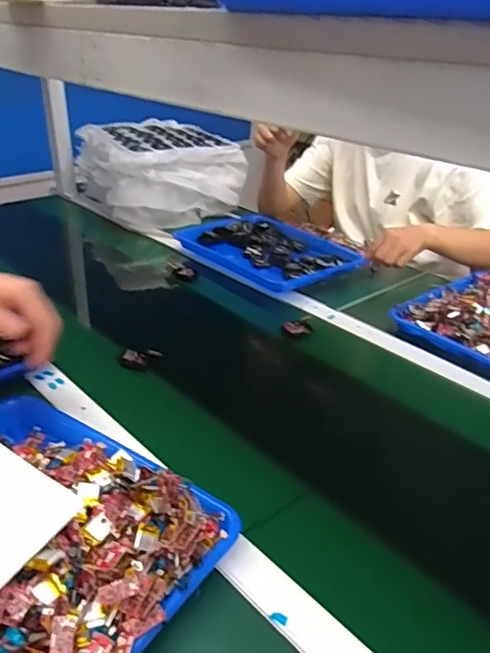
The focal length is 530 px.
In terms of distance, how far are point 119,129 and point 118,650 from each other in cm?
114.7

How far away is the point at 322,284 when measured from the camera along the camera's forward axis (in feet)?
3.105

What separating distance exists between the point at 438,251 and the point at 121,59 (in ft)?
2.534

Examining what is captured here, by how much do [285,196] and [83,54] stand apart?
0.808 metres

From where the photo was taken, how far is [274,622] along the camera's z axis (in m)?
0.417

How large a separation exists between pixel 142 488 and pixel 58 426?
17.4 cm

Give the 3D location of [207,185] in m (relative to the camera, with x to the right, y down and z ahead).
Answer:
(-0.085, -0.320, 1.235)

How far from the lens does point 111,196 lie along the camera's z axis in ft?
3.749

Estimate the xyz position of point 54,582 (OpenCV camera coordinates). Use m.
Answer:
(-0.145, 0.194, 0.395)

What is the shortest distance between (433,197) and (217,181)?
48.2cm

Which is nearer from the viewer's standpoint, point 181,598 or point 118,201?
point 181,598

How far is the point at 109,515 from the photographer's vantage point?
0.436 metres

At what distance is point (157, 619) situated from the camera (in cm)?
38.3

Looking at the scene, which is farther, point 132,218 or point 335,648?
point 132,218

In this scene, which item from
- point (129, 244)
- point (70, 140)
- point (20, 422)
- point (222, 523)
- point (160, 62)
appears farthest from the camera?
point (70, 140)

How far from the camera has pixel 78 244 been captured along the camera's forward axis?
137.8 cm

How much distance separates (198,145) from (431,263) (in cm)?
57.7

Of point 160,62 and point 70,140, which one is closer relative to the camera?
point 160,62

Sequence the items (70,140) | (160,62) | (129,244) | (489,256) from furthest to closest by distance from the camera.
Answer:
1. (70,140)
2. (129,244)
3. (489,256)
4. (160,62)

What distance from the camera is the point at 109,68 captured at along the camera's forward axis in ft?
1.374

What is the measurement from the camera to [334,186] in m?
1.254

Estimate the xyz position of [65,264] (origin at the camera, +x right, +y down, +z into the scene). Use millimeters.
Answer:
(-458, -158, 1370)

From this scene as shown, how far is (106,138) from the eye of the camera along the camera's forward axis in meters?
1.213
